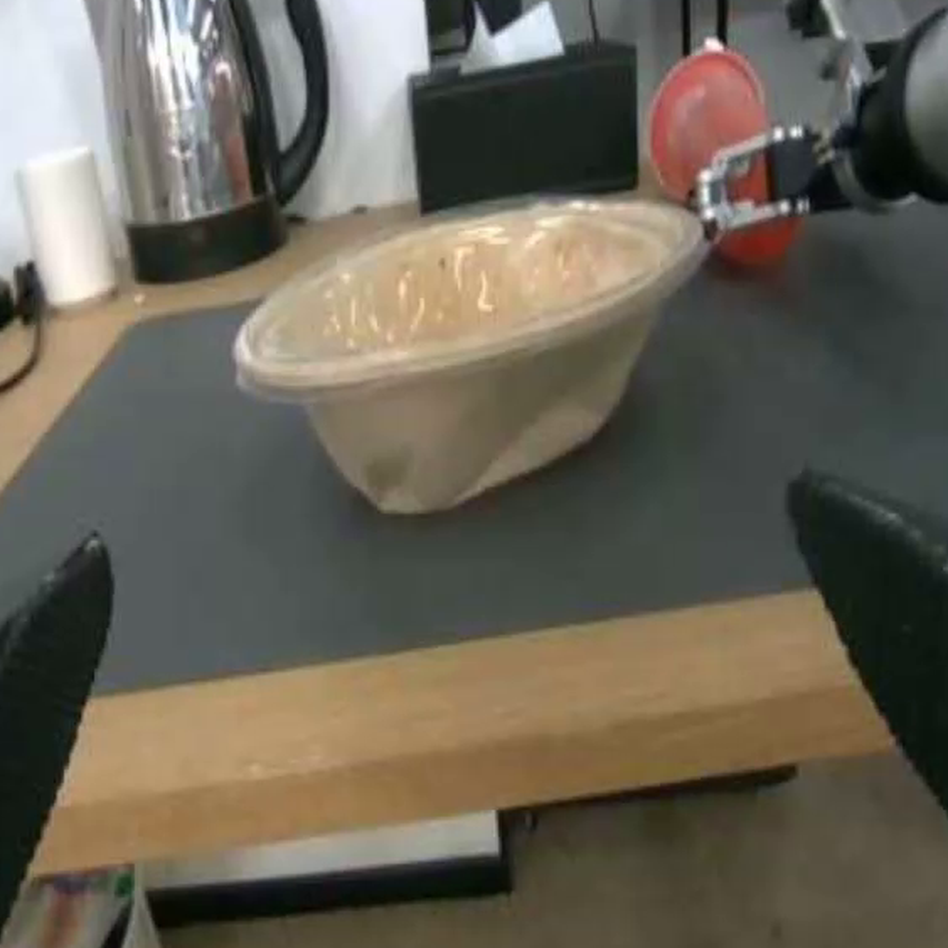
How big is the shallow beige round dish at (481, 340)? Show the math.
Actual size ~ 16.6 cm
Endpoints: (312, 417), (702, 242)
Apparent size = sqrt((702 - 312)**2 + (417 - 242)**2) = 427 px
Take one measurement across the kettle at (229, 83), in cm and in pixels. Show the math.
Actual size ~ 19.5 cm
Endpoints: (109, 104), (326, 67)
Apparent size = sqrt((326 - 109)**2 + (104 - 67)**2) = 220 px
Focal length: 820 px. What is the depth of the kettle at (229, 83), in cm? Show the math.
Distance from the camera = focal length * actual size / apparent size = 820 * 19.5 / 220 = 72.7 cm
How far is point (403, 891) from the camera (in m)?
1.162
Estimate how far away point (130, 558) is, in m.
0.360
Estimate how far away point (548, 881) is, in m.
1.142
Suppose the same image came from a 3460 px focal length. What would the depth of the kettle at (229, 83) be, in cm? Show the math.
Distance from the camera = focal length * actual size / apparent size = 3460 * 19.5 / 220 = 306.7 cm
